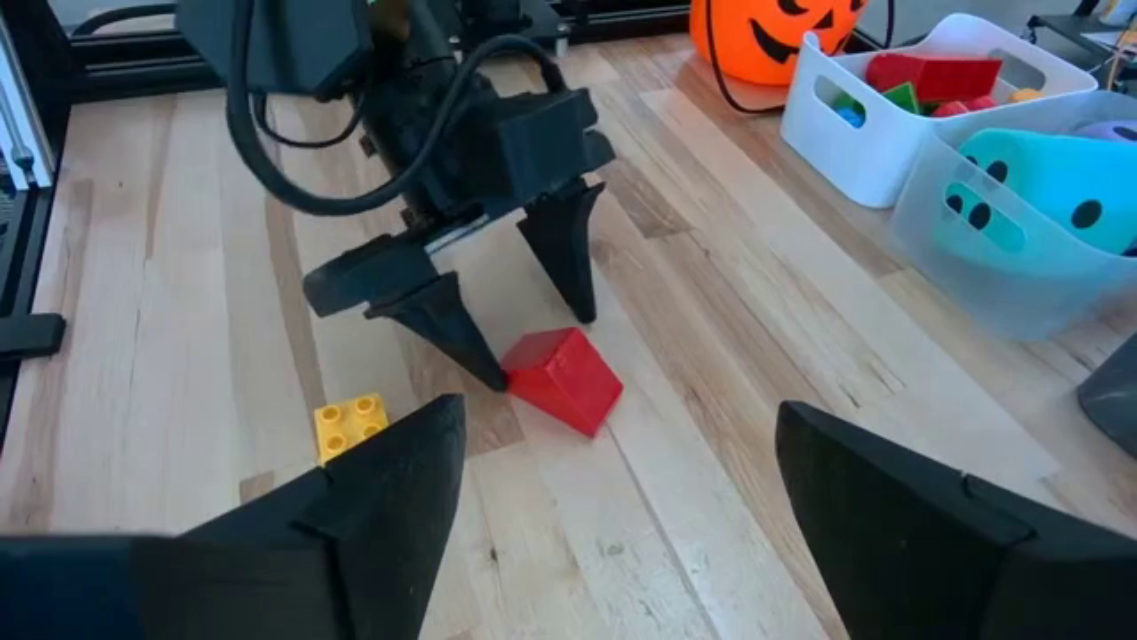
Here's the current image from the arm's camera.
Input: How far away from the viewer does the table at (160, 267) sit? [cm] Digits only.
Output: 34.9
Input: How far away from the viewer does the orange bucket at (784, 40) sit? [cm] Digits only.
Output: 50.4
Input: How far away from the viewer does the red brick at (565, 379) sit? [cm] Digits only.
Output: 28.3
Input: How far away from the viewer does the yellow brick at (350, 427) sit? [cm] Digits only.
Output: 26.7
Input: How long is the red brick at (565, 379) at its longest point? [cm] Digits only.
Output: 6.2
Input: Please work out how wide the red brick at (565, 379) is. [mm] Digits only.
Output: 44
